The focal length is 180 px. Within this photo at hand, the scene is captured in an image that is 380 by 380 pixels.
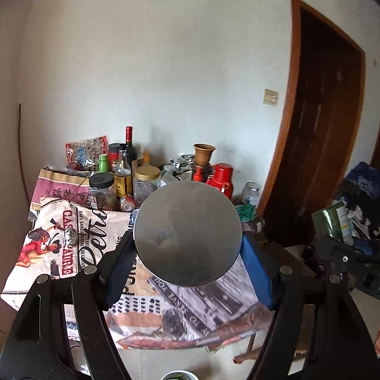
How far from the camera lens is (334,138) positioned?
1.15 metres

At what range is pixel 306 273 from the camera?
739 millimetres

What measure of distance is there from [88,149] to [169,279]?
88.4 centimetres

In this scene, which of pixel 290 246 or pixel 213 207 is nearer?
pixel 213 207

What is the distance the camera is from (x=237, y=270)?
46.1 centimetres

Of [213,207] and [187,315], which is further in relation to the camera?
[187,315]

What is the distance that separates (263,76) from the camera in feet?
2.41

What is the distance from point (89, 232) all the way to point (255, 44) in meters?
1.10

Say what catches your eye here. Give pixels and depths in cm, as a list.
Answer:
- round tin (188, 233): 10.6 cm
- crumpled foil ball (71, 236): 43.2 cm

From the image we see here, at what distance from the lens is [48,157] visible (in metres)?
0.76

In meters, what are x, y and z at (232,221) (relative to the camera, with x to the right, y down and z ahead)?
(0.027, 0.020, 0.110)

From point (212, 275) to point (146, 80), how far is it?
0.84m

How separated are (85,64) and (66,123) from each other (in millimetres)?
318

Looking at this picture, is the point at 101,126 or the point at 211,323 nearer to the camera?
the point at 211,323

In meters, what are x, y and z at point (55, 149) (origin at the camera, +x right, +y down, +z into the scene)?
(-0.728, -0.218, 0.758)

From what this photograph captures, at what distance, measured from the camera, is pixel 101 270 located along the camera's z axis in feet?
0.24

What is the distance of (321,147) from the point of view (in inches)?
51.66

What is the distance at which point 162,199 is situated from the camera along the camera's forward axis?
0.373 feet
